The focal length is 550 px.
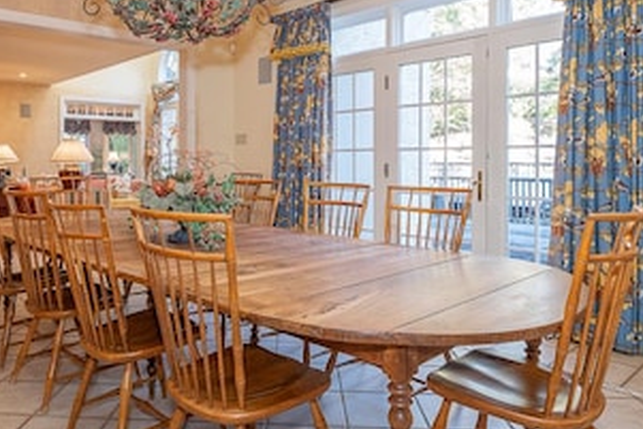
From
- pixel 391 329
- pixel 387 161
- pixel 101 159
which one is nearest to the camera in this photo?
pixel 391 329

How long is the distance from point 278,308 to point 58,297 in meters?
1.38

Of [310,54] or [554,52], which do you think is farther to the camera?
[310,54]

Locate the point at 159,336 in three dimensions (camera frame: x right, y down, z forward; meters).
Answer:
(-0.64, 0.46, 2.12)

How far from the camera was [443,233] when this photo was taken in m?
3.10

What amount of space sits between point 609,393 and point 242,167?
12.3ft

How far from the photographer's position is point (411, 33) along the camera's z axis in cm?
438

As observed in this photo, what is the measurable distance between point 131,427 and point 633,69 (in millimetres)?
3112

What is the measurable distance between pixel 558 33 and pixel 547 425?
9.09 feet

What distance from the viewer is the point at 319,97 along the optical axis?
184 inches

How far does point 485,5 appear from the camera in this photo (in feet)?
12.8

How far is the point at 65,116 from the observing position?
10021 mm

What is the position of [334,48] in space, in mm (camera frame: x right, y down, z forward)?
(86, -1516, 4902)

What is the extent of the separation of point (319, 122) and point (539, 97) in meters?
1.72

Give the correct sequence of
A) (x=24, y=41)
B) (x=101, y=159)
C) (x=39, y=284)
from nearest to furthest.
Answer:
(x=39, y=284) < (x=24, y=41) < (x=101, y=159)

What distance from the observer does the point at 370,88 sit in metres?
4.63

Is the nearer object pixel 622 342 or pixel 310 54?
pixel 622 342

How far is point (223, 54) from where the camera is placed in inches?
219

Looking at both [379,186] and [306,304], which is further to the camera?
[379,186]

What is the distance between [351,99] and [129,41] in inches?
83.1

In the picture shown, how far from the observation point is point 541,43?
364 cm

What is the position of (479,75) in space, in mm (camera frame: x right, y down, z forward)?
(1060, -980, 3909)

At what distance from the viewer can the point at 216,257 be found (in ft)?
4.44
